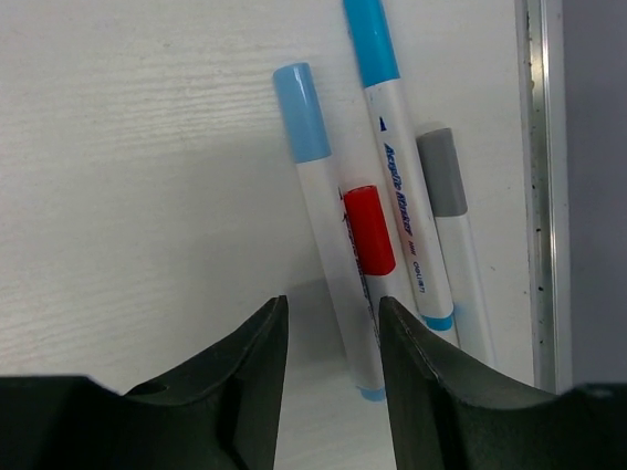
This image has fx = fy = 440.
1. What's the distance from my viewpoint to the surface at (132, 52)?
A: 13 centimeters
B: 21 centimeters
C: 48 centimeters
D: 31 centimeters
A
2. At what distance from the camera does the surface at (97, 131) appear?
A: 8 centimeters
B: 23 centimeters
C: 40 centimeters
D: 14 centimeters
D
3. Tell me if the surface at (577, 267) is nearer to the camera than 35 centimeters.
A: No
B: Yes
B
